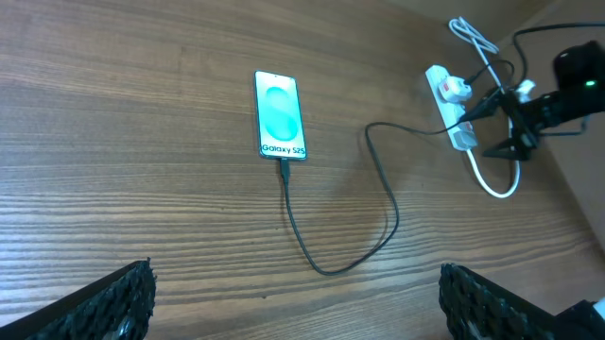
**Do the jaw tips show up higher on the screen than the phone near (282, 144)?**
no

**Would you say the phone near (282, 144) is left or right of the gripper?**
left

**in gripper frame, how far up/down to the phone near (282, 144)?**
8.4 cm down

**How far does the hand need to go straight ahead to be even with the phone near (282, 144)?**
about 33.0 cm

